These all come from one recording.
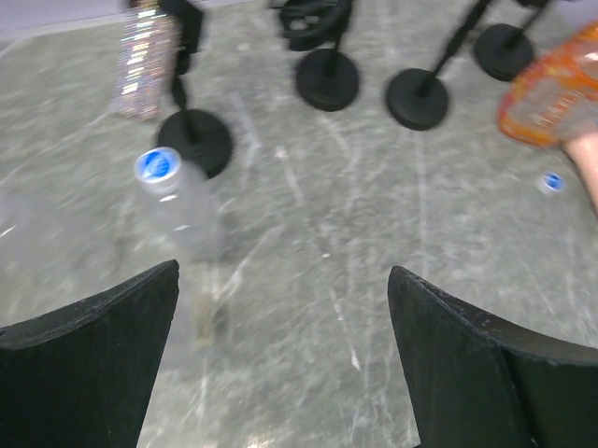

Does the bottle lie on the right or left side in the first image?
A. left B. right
A. left

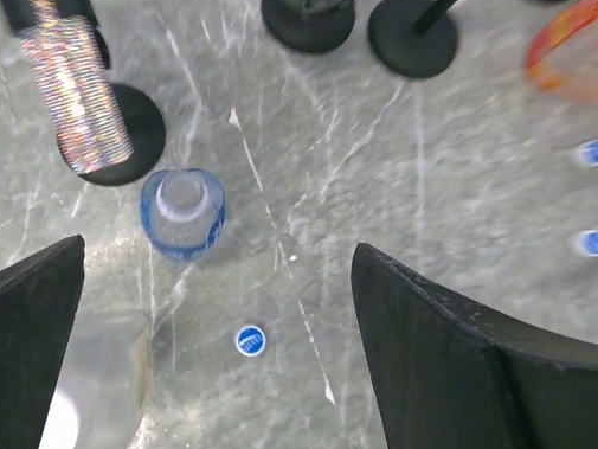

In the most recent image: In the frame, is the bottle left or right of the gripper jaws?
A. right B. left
B. left

